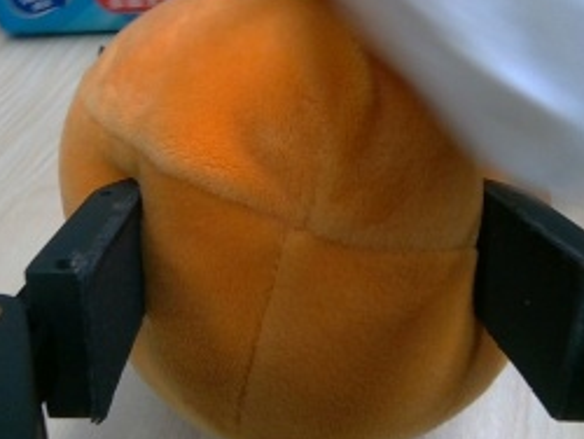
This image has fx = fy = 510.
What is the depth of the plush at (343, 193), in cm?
8.4
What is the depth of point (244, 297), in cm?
8.1
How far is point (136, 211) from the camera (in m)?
0.083
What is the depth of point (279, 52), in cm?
8.0
